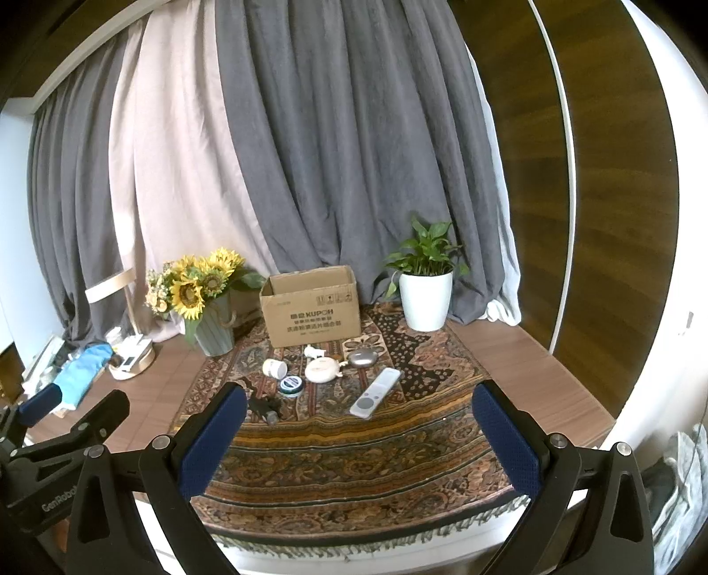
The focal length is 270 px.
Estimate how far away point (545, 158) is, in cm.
41.1
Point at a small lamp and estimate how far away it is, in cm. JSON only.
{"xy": [144, 362], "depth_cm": 59.4}
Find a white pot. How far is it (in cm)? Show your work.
Location: (424, 296)
Edge pixels: (402, 303), (449, 301)
Apparent span = √((449 − 402)² + (303 − 301)²) = 47 px
Actual span ≈ 11.8 cm
Depth = focal length × actual span / apparent span = 270 × 11.8 / 47 = 67.8 cm
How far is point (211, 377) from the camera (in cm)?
56.4
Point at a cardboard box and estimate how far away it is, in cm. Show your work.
Location: (313, 306)
Edge pixels: (263, 313), (357, 299)
Apparent span = √((357 − 263)² + (313 − 299)²) = 95 px
Actual span ≈ 22.7 cm
Depth = focal length × actual span / apparent span = 270 × 22.7 / 95 = 64.5 cm
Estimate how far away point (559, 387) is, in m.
0.410
